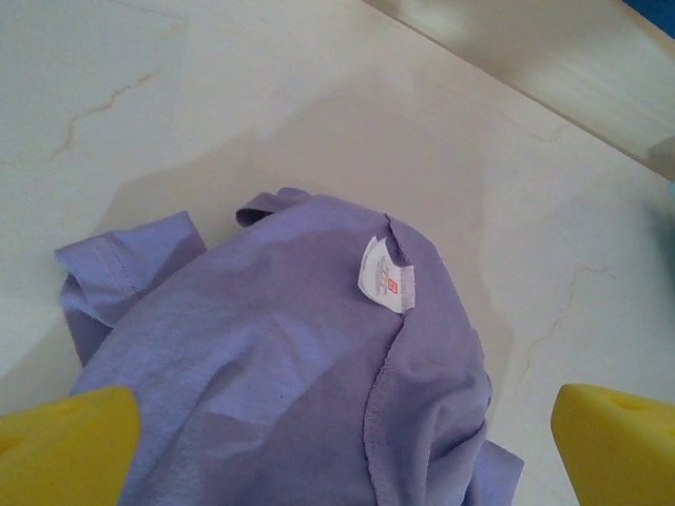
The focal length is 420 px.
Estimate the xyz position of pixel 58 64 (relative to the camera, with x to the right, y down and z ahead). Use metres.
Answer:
(-0.178, -0.119, 0.261)

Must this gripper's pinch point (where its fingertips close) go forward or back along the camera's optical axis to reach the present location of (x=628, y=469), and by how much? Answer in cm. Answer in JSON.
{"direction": "back", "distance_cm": 2.3}

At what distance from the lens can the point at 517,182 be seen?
438mm

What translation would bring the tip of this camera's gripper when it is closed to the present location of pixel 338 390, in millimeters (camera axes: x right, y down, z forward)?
(-2, 23, 81)

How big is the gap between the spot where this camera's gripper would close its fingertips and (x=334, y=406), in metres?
0.084

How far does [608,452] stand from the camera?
0.250 feet

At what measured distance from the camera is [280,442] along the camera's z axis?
0.520 ft

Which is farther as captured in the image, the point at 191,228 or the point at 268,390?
the point at 191,228

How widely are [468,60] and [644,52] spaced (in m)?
0.200

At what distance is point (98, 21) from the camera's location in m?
0.286

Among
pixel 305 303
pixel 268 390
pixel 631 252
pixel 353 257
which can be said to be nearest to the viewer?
pixel 268 390

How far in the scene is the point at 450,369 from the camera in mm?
207

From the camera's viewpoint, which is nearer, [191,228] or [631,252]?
[191,228]

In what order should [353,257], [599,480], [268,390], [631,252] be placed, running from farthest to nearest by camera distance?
1. [631,252]
2. [353,257]
3. [268,390]
4. [599,480]

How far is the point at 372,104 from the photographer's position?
0.382m

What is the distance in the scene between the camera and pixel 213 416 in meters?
0.154

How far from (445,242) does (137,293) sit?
0.242 m

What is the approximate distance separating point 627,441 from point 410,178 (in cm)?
31.1

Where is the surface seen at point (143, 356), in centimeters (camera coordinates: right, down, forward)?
(-7.9, 4.2, 16.7)

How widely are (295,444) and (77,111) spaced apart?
0.237m

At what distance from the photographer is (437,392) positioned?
0.191 meters

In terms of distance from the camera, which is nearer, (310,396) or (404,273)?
(310,396)

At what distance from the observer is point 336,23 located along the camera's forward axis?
40.6 cm

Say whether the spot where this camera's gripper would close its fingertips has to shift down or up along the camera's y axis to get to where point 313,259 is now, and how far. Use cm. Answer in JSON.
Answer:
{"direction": "up", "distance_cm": 3.1}

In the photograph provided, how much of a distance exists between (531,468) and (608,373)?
0.144m

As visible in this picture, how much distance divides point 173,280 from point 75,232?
87 millimetres

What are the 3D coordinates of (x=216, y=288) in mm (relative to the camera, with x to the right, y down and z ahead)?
(-53, 16, 182)
